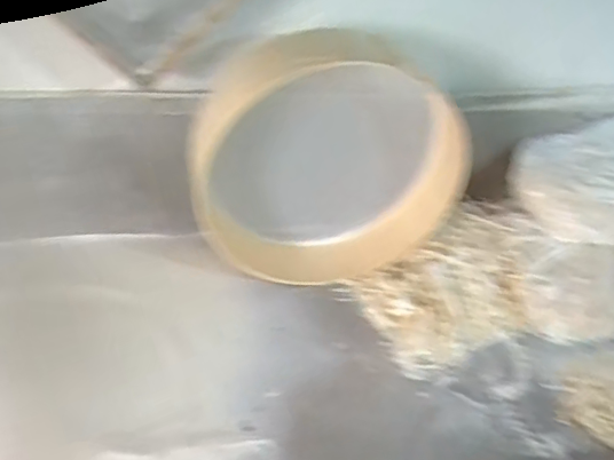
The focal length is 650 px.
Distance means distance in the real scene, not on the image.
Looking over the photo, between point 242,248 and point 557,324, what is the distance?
1.288ft

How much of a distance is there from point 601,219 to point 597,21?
306 millimetres

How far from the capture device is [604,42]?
948 millimetres

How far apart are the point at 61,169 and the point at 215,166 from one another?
210 mm

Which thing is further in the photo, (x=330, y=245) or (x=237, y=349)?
(x=330, y=245)

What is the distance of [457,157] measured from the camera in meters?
0.74

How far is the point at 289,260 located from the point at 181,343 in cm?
17.9

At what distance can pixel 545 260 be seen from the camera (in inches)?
31.96

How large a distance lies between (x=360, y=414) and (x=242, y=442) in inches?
5.11

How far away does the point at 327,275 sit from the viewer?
832 millimetres

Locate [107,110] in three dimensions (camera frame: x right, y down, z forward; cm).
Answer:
(-23.3, -13.9, 75.5)

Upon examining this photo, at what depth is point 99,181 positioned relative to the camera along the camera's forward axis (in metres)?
0.81

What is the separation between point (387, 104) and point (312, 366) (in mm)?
309

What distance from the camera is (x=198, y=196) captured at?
0.71m

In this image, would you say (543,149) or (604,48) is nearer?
(543,149)

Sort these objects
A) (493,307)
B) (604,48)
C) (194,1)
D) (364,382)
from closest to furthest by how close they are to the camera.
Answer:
(194,1) < (364,382) < (493,307) < (604,48)

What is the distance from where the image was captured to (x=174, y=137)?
30.24 inches

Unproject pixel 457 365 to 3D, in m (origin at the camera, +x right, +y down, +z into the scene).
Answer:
(0.171, 0.154, 0.736)

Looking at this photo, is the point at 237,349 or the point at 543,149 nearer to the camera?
the point at 237,349

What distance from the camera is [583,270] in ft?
2.58

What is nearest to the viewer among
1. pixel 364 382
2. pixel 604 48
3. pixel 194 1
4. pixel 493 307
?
pixel 194 1

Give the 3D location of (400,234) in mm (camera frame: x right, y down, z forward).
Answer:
(117, 5, 814)

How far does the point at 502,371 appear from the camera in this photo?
0.74 metres
